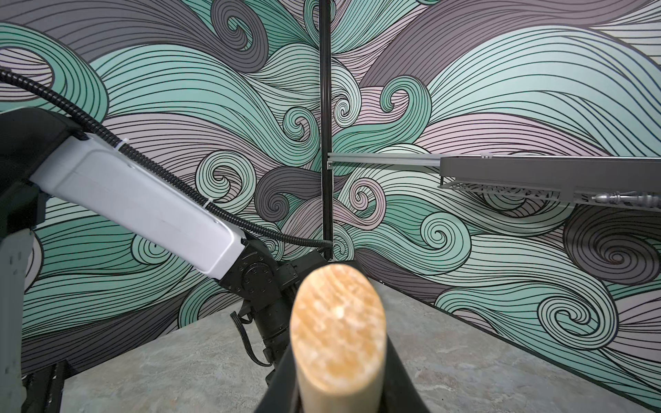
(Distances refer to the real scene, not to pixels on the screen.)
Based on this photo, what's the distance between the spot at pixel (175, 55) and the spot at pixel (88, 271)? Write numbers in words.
Four hundred eighty-six millimetres.

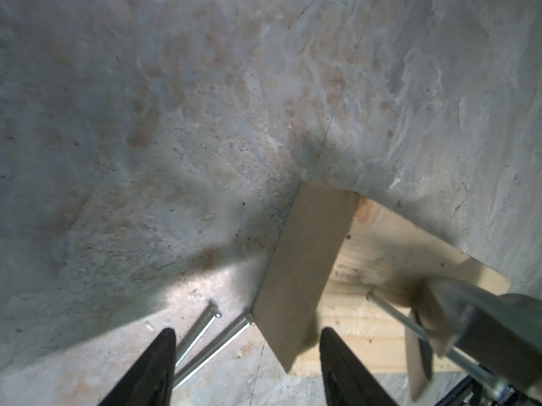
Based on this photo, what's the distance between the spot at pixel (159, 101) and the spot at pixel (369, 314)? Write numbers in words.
One hundred thirty-one millimetres.

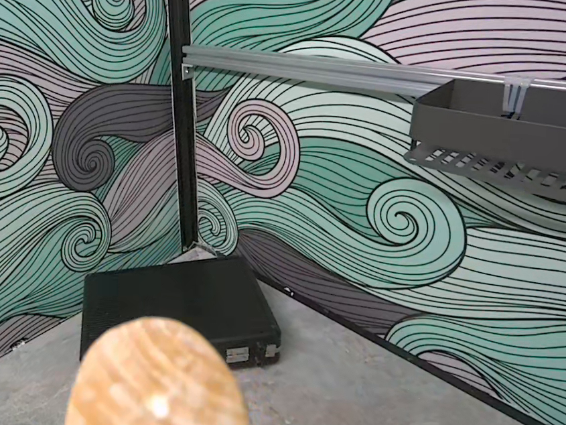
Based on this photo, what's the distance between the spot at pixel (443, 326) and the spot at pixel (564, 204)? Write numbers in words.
Two hundred twenty-seven millimetres.

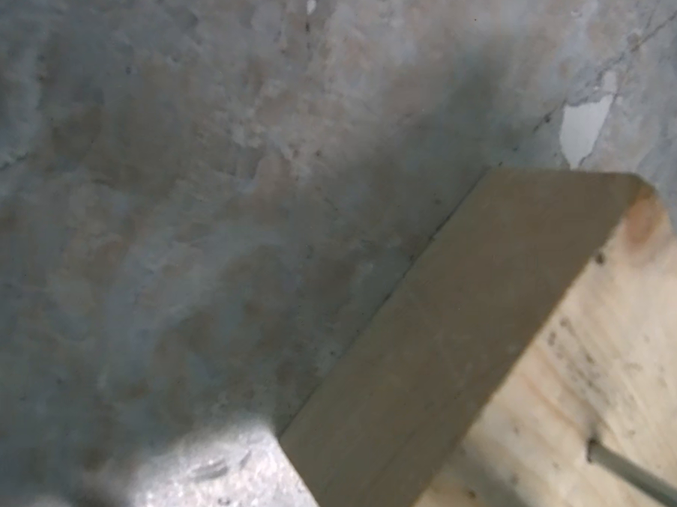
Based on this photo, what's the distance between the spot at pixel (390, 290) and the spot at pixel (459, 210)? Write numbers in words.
Twenty-four millimetres.

